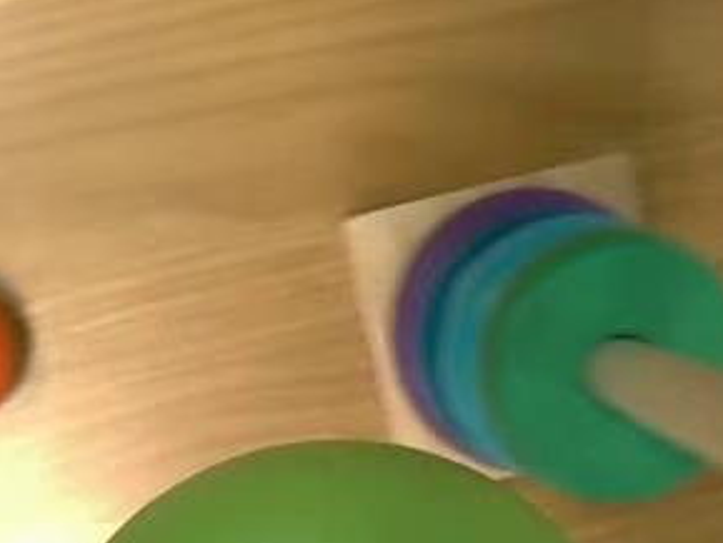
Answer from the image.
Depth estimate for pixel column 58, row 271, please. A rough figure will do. 0.29 m.
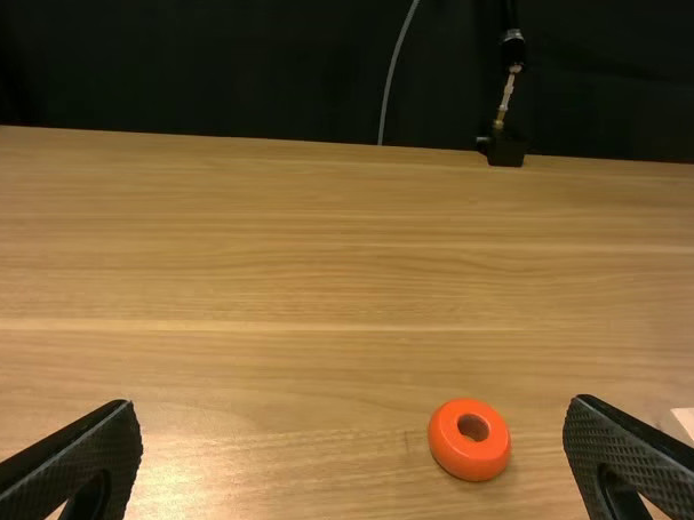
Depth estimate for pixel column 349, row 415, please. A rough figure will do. 0.26 m.
